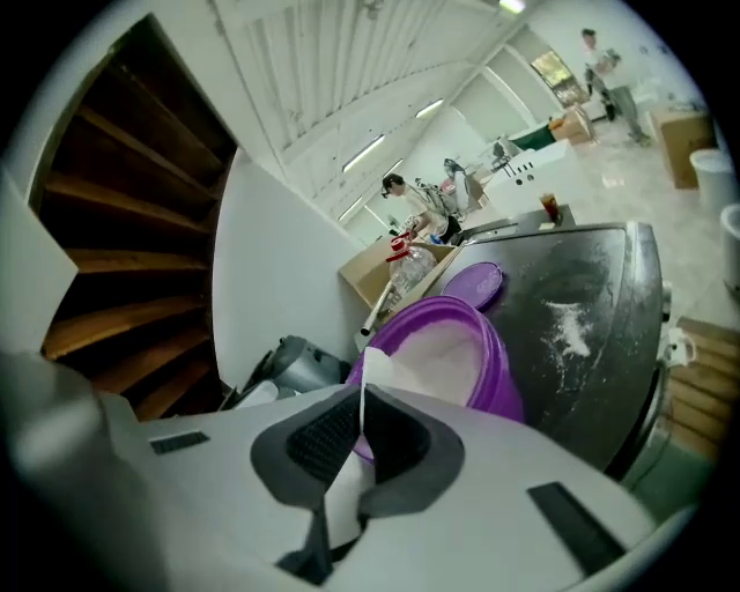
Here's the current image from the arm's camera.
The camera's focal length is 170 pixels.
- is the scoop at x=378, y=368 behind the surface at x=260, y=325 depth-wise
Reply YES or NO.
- NO
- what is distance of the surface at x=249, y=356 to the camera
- Its depth is about 1.3m.
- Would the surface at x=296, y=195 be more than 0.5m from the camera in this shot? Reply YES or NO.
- YES
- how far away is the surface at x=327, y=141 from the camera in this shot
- Estimated at 2.1m.
